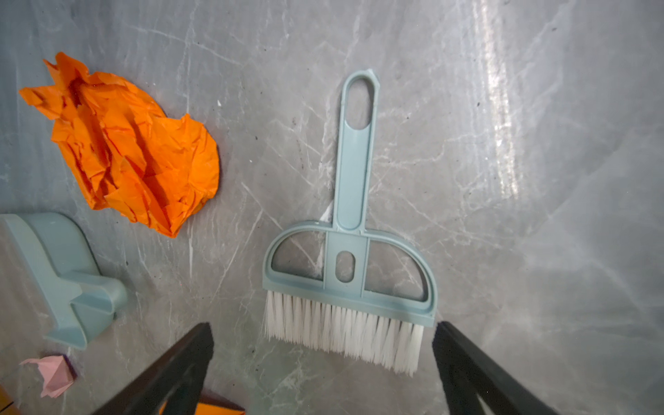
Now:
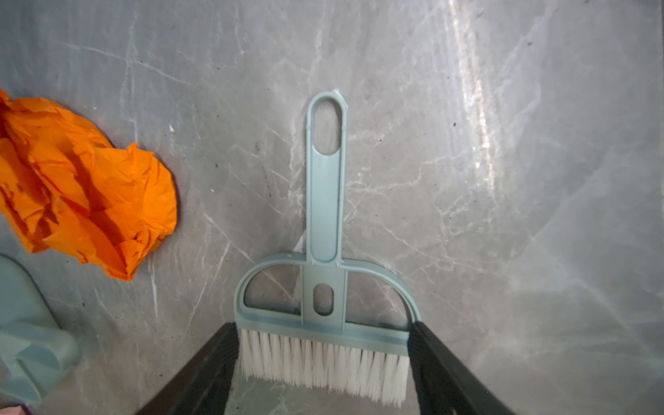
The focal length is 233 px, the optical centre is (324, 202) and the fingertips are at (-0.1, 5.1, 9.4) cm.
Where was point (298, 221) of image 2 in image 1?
[327, 192]
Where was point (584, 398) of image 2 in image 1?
[595, 381]
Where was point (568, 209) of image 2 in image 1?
[586, 189]
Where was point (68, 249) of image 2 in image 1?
[123, 207]
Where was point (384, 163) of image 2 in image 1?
[410, 139]
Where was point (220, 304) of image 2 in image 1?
[249, 268]
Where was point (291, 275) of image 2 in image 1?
[317, 243]
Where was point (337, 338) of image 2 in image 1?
[356, 304]
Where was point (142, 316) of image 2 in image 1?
[177, 277]
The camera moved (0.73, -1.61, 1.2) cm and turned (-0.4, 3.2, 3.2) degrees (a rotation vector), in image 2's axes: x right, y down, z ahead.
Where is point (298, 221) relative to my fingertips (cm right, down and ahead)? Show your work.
Match in image 1: (327, 192)
Lens distortion: small
With the camera's turn undone = (327, 192) rotated by (0.4, -3.2, -3.2) degrees = (313, 191)
Shift in y = 191 - 221 = -30 px
Pixels from centre = 191 - 202 = -11 px
Depth = (focal length * move down - pixels from centre * move ahead) / shift = (233 * (-1.61) - (-11) * 1.2) / (-30) = (-375.13 - (-13.2)) / (-30) = -361.93 / (-30) = 12.1 cm
Right of the camera = (x - centre x) * depth / focal length = (298 - 324) * 12.1 / 233 = -1.4 cm
Down from the camera = (y - centre y) * depth / focal length = (221 - 202) * 12.1 / 233 = 1.0 cm
Offset = (right, down, depth) - fingertips = (-1.4, 1.0, 12.1) - (-0.1, 5.1, 9.4) = (-1.3, -4.1, 2.7) cm
Would closing now pinch that exact spot? no
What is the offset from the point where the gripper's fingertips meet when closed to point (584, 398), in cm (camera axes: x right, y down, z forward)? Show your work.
Match in image 1: (595, 381)
Lens distortion: small
With the camera's turn undone = (595, 381) rotated by (0.4, -3.2, -3.2) degrees = (574, 354)
Shift in y = 354 - 398 = -44 px
Pixels from centre = 354 - 202 = 152 px
Depth = (focal length * move down - pixels from centre * move ahead) / shift = (233 * (-1.61) - 152 * 1.2) / (-44) = (-375.13 - 182.4) / (-44) = -557.53 / (-44) = 12.7 cm
Right of the camera ≈ 14.2 cm
Down from the camera ≈ 10.0 cm
Offset = (right, down, depth) - fingertips = (14.2, 10.0, 12.7) - (-0.1, 5.1, 9.4) = (14.3, 4.9, 3.3) cm
Would closing now pinch that exact spot? no
